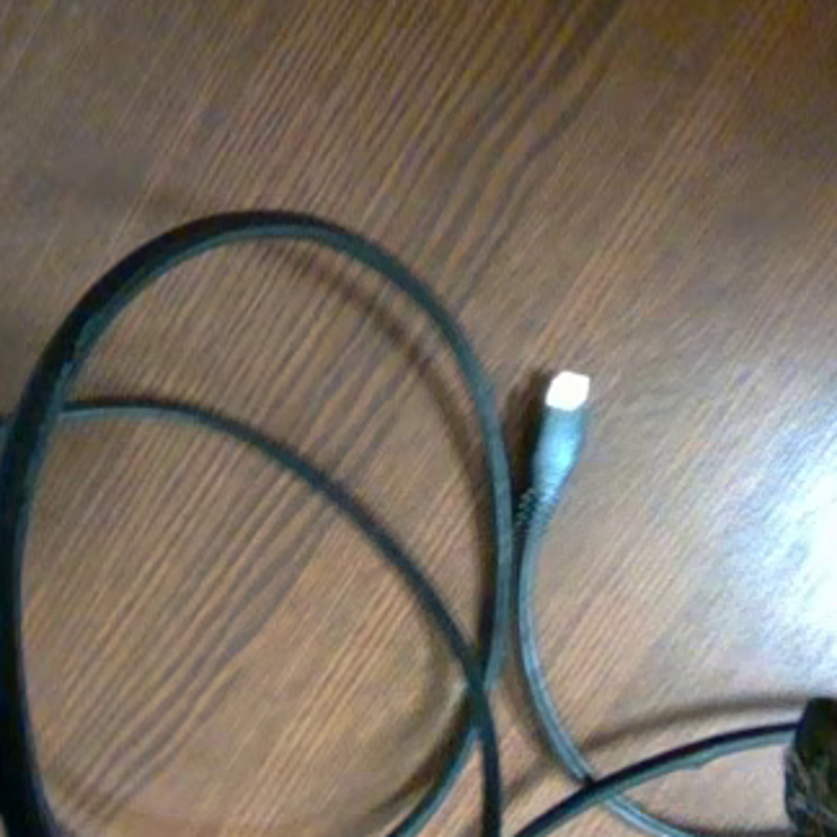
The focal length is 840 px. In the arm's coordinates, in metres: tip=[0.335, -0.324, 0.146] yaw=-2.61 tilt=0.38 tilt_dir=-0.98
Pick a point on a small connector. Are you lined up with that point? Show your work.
Small connector: pixel (561, 427)
Going straight down, the gripper lands at: (400, 537)
Gap right in the image ≈ 0.046 m
Gap up in the image ≈ 0.033 m
Image right, in the arm's axes = (cos(yaw), sin(yaw)) = (cos(-2.61), sin(-2.61)) = (-0.862, -0.507)
Image up, in the arm's axes = (-sin(yaw), cos(yaw)) = (0.507, -0.862)
Move = gap right × image right + gap up × image up = 0.046 × (-0.862, -0.507) + 0.033 × (0.507, -0.862) = (-0.023, -0.052) m
Target = tip + move = (0.335, -0.324) + (-0.023, -0.052) = (0.312, -0.376) m
Length of the move = √((-0.023)² + (-0.052)²) = 0.057 m
Lined up (within 0.02 m)? 0.057 ≥ 0.02, so no
